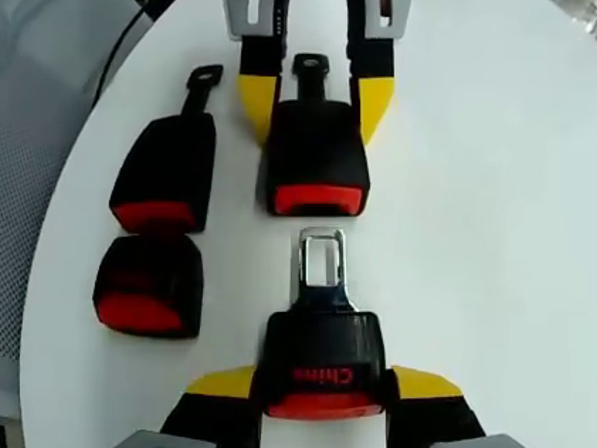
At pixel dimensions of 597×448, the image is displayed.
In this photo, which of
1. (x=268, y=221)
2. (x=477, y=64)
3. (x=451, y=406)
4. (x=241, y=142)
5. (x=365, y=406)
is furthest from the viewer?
(x=477, y=64)

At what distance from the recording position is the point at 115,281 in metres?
0.121

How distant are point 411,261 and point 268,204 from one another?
8.7cm

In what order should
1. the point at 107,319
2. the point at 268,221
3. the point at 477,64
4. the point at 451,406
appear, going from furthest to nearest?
the point at 477,64
the point at 268,221
the point at 107,319
the point at 451,406

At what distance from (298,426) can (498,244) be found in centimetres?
16.4

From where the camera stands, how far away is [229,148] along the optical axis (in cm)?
19.5

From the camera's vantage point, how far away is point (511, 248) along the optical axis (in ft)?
0.544

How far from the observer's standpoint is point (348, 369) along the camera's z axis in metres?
0.107

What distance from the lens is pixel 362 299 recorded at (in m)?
0.153

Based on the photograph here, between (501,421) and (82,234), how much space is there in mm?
290

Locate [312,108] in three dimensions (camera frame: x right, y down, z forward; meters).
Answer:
(0.008, -0.071, 0.174)

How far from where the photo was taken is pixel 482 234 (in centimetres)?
17.0

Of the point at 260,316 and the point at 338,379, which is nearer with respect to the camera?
the point at 338,379

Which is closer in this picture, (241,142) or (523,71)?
(241,142)

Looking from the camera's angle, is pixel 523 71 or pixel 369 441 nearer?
pixel 369 441

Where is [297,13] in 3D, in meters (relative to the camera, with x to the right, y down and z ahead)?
(-0.005, -0.249, 0.293)

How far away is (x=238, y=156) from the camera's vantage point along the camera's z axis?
19.2 cm

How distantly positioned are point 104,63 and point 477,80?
1.375 ft

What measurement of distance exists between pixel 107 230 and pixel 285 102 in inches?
5.61

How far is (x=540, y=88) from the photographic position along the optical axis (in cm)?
26.1

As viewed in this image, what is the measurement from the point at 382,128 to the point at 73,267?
0.779 feet

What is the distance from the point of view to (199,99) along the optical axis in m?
0.210

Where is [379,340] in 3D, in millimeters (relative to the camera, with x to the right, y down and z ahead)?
(33, 49, 115)
